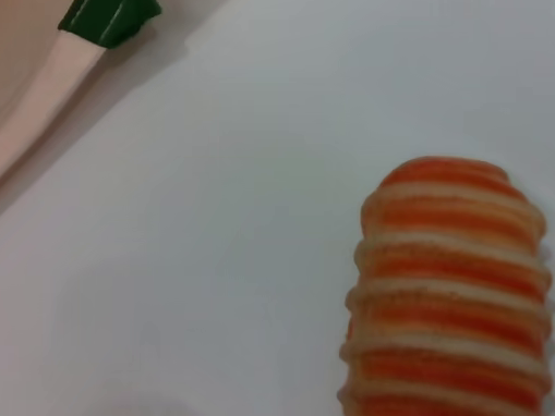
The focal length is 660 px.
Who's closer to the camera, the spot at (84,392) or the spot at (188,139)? spot at (84,392)
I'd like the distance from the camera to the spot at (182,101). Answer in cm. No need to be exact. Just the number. 31
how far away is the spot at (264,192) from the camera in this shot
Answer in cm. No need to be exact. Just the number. 28
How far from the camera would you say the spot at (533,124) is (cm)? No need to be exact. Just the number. 27
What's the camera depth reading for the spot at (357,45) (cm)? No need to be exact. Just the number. 31
